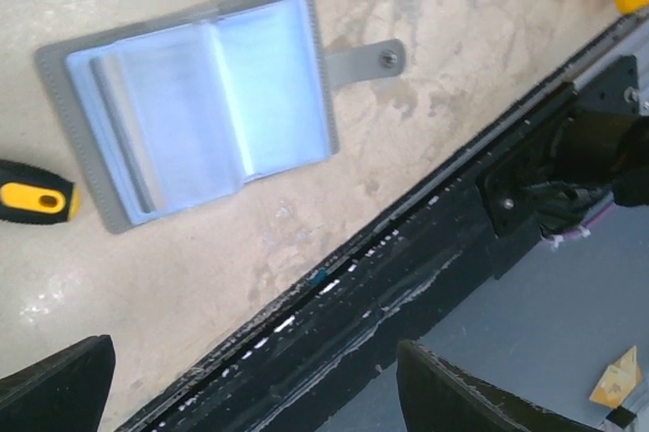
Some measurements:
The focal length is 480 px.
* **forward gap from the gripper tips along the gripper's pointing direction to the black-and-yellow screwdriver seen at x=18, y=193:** 4 inches.
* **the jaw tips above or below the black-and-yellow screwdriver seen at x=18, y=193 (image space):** Below.
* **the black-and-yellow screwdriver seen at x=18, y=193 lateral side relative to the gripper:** Left.
